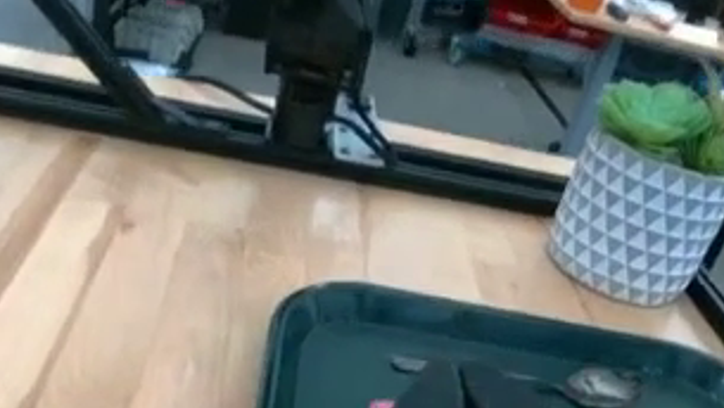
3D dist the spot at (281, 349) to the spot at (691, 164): 36 cm
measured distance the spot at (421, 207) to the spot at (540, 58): 369 cm
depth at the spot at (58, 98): 70 cm
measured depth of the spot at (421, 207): 71 cm
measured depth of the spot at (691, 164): 60 cm
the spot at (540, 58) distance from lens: 420 cm
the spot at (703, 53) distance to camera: 236 cm
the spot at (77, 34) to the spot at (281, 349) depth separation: 21 cm
